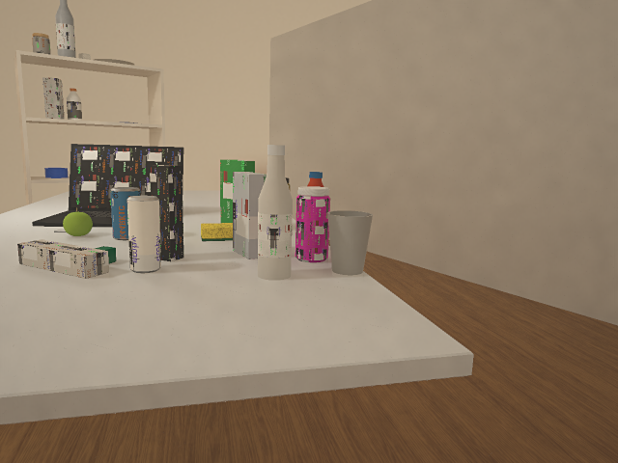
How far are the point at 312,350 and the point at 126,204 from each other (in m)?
0.715

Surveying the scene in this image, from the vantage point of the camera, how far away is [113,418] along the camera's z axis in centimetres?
169.0

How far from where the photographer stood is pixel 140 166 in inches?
57.33

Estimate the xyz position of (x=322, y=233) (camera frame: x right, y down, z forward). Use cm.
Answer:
(2.6, 0.5, 88.5)

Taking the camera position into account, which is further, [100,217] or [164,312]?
[100,217]

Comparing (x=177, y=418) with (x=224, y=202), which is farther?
(x=177, y=418)

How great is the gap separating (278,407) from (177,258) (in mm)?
1133

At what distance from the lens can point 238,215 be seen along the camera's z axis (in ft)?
3.085

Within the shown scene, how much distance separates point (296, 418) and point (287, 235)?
1.202m

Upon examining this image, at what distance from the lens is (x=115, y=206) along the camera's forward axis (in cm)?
103.6

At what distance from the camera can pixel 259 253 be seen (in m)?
0.773

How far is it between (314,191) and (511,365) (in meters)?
1.844

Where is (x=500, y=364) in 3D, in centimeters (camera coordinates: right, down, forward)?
(96.5, 66.8, 222.6)

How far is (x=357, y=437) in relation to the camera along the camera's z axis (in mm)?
1620

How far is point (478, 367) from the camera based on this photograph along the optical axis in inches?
85.75

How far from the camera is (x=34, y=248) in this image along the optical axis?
2.601 ft

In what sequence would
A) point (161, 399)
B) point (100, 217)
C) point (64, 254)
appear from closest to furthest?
point (161, 399) → point (64, 254) → point (100, 217)
